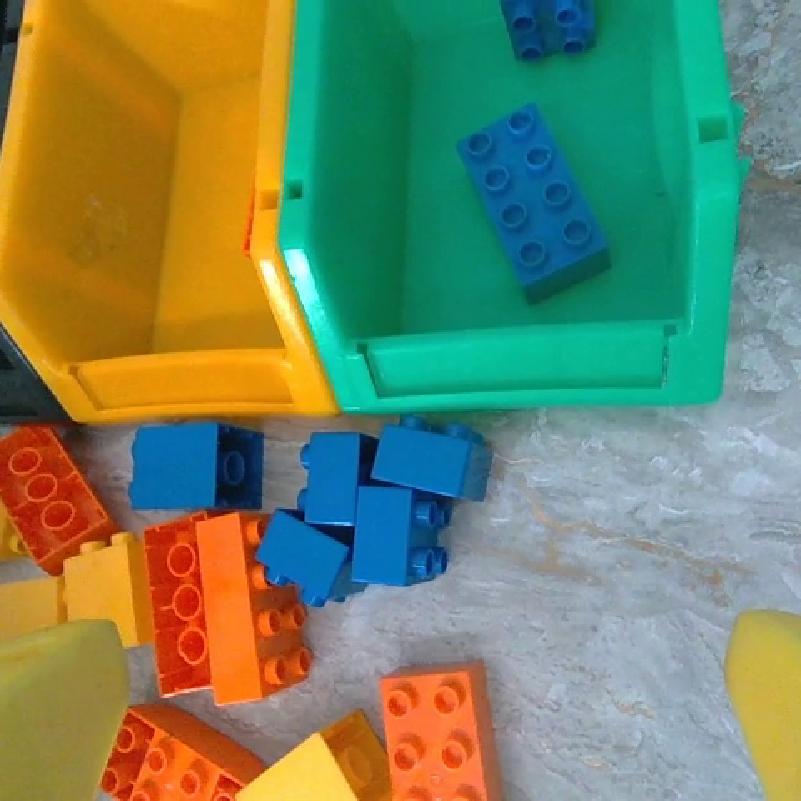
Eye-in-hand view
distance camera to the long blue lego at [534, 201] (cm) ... 22.5
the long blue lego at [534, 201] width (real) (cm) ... 3.1
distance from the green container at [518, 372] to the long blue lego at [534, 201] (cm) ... 6.7
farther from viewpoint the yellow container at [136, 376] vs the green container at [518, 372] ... yellow container
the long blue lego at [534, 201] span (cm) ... 6.6
